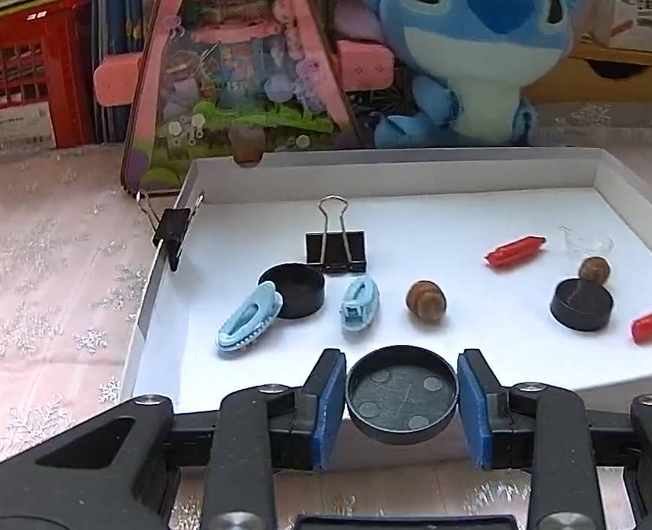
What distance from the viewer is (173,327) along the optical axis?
0.853 feet

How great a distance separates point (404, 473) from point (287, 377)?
0.228 feet

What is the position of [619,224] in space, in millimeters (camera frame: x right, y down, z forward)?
(199, -26, 347)

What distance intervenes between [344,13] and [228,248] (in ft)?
0.733

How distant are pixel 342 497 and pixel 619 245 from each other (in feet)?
0.801

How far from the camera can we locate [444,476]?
0.199 meters

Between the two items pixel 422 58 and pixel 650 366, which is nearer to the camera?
pixel 650 366

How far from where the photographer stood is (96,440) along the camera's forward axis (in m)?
0.087

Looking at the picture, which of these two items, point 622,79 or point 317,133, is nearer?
point 317,133

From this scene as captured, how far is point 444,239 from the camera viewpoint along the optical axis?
1.100 feet

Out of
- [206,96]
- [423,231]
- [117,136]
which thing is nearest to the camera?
[423,231]

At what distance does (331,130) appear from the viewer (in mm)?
394

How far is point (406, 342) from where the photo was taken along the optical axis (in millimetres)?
263

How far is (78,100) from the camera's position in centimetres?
44.1

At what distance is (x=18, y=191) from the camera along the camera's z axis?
39.7 centimetres

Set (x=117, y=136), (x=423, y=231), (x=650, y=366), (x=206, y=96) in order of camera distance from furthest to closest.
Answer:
(x=117, y=136) → (x=206, y=96) → (x=423, y=231) → (x=650, y=366)

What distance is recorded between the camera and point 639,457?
8.1 cm

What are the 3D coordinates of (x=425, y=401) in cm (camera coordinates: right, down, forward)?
(2.7, 3.8, 15.0)

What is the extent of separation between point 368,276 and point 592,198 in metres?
0.200

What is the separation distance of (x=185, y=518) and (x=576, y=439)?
0.151 metres

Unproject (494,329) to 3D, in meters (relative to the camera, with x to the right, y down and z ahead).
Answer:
(0.082, 0.033, 0.268)

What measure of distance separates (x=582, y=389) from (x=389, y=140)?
0.241 metres

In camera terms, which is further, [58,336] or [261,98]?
[261,98]
